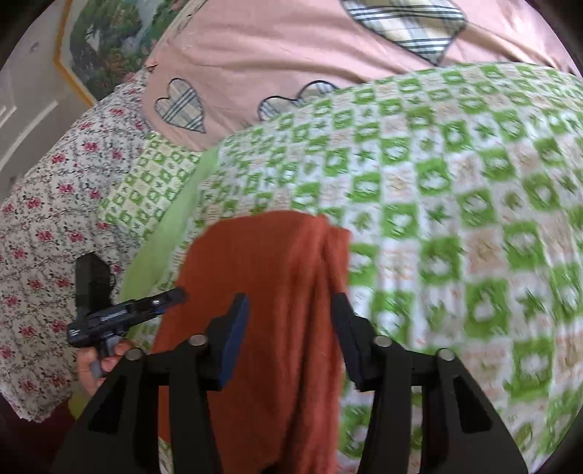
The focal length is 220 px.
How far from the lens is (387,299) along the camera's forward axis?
0.16m

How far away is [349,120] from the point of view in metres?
0.30

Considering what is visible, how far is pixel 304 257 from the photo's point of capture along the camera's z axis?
184 mm

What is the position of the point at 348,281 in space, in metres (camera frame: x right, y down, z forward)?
(0.051, 0.034, 0.191)

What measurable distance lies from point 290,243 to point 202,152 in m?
0.58

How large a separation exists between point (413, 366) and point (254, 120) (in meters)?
0.54

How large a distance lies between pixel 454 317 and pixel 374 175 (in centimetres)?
17.4

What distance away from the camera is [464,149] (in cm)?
17.2

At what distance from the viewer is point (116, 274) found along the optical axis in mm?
523

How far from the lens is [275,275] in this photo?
18.3cm

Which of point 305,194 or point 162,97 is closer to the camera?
point 305,194

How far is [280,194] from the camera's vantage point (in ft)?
1.04

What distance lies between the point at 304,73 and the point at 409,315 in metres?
0.42

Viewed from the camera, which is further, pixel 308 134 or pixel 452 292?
pixel 308 134

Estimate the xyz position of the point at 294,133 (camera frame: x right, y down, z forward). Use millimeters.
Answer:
(10, -198, 379)

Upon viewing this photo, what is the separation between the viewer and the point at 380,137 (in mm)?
253

